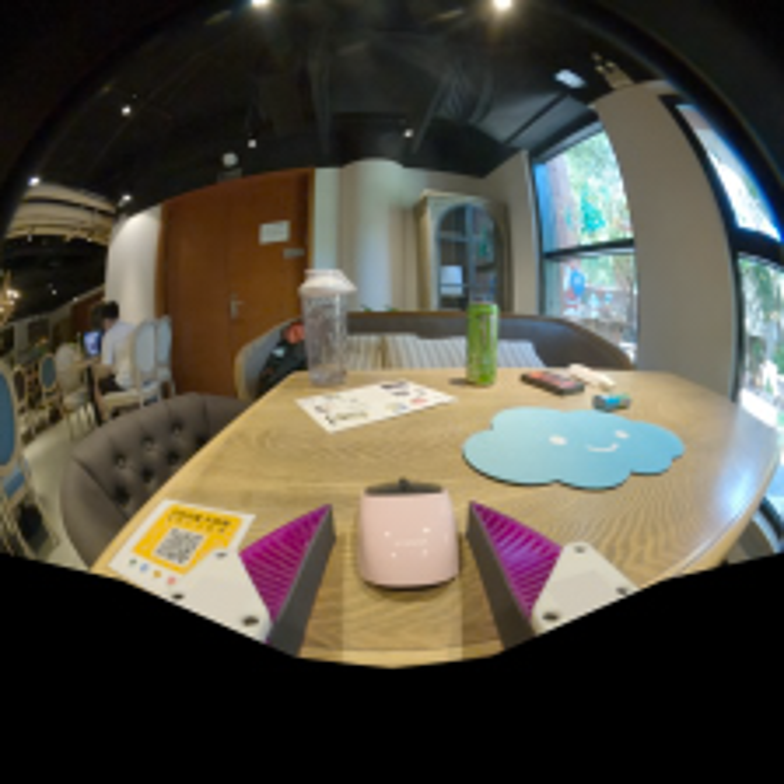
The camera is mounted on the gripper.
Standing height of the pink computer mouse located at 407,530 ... 4cm
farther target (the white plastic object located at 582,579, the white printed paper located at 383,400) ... the white printed paper
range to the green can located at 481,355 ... 54cm
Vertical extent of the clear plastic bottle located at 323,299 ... 20cm
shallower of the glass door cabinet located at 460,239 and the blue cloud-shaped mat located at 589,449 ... the blue cloud-shaped mat
